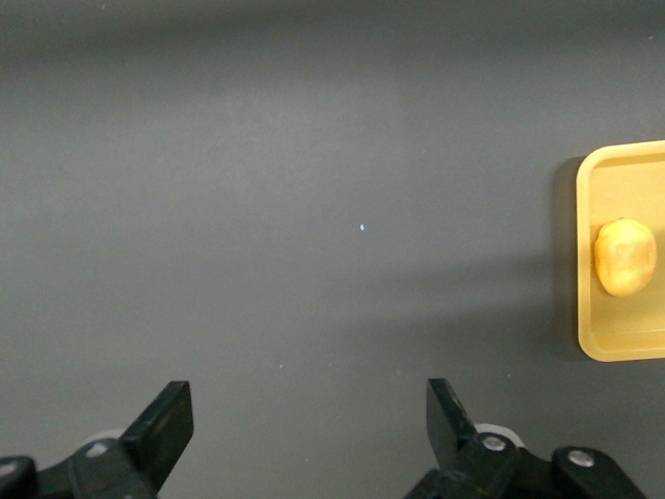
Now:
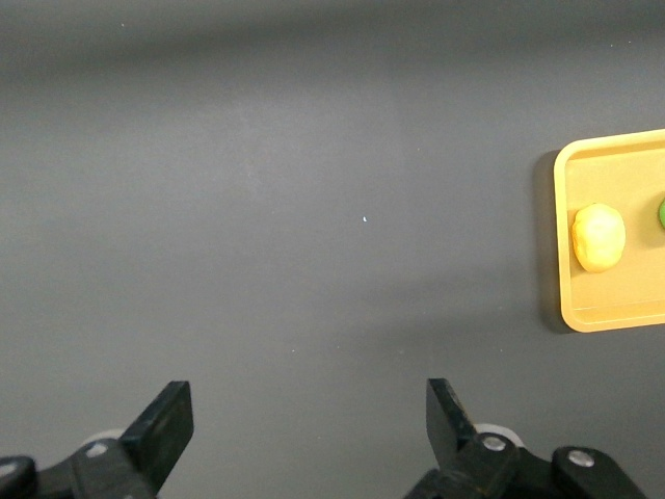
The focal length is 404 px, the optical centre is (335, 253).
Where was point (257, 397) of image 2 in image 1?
[241, 414]
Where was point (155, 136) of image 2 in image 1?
[137, 130]
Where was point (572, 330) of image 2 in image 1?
[588, 357]
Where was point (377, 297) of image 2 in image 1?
[374, 313]
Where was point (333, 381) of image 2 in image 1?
[323, 400]
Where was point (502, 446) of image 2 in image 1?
on the gripper
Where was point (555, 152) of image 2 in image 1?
[579, 158]
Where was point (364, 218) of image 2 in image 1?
[361, 226]
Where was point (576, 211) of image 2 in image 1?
[600, 226]
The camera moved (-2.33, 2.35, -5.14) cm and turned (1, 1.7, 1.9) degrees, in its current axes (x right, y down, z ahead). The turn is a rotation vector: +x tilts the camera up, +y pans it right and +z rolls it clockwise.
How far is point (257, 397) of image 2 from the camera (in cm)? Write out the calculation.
Same point in image 1: (241, 414)
Lens distortion: small
Corrected for the turn = (241, 414) rotated by (-1, -1.7, -1.9) degrees = (233, 427)
Shift in y = 427 - 397 = 30 px
Pixels from centre = 427 - 253 = 174 px
Depth = (focal length * move down - pixels from centre * move ahead) / shift = (404 * 2.35 - 174 * (-5.14)) / 30 = (949.4 - (-894.36)) / 30 = 1843.76 / 30 = 61.5 cm
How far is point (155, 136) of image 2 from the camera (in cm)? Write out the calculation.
Same point in image 1: (137, 130)
Lens distortion: small
Corrected for the turn = (137, 130) rotated by (-1, -1.7, -1.9) degrees = (119, 143)
Shift in x = 119 - 155 = -36 px
Pixels from centre = 119 - 335 = -216 px
Depth = (focal length * move right - pixels from centre * move ahead) / shift = (404 * (-2.33) - (-216) * (-5.14)) / (-36) = (-941.32 - 1110.24) / (-36) = -2051.56 / (-36) = 57.0 cm
